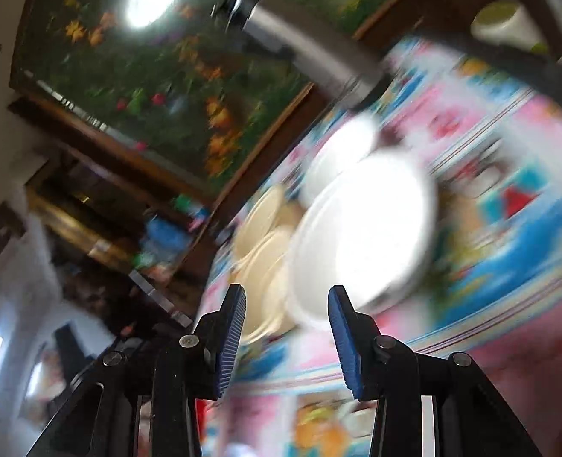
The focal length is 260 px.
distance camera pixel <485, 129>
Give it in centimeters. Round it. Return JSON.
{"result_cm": 17}
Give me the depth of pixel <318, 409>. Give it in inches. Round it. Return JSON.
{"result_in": 7}
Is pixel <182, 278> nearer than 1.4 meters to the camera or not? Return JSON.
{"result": false}
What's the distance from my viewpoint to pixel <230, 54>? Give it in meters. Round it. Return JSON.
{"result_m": 1.05}
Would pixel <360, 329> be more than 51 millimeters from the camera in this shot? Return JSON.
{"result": true}
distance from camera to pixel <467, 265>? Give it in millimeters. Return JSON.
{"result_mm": 143}
